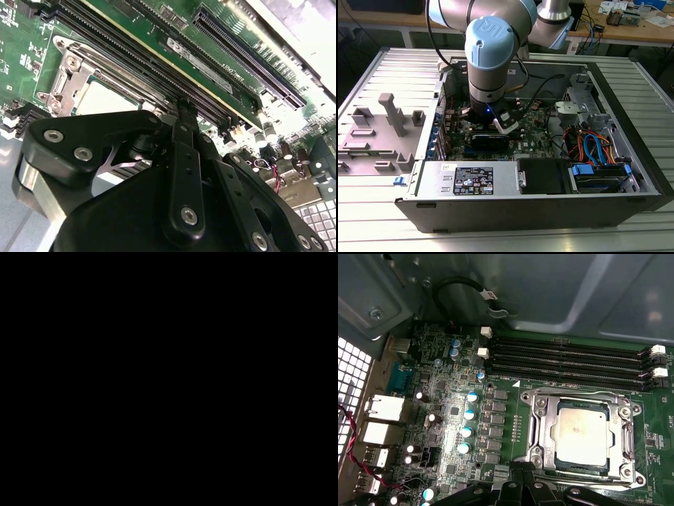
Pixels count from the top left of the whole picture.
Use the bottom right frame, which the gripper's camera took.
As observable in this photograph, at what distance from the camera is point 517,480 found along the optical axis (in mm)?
113

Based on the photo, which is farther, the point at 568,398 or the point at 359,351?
the point at 568,398

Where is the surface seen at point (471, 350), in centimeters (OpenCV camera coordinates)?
(-3.2, -3.0, 19.3)

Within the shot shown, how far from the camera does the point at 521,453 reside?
0.166 metres

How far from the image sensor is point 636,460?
0.164m

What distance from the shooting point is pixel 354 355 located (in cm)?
13.3

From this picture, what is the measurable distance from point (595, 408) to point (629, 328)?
0.075m

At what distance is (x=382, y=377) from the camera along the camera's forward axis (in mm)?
162

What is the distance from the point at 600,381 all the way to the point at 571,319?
0.060 m

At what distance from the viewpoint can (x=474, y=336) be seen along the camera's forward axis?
19.7 centimetres

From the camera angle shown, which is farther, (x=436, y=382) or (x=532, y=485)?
(x=436, y=382)

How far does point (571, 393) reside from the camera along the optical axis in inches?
6.92

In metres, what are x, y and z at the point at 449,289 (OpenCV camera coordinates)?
(-0.042, -0.070, 0.155)

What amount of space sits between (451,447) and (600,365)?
0.147 metres

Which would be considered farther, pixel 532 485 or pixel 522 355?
pixel 522 355

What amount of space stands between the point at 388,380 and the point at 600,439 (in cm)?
17.7

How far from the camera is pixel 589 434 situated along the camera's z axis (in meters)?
0.163

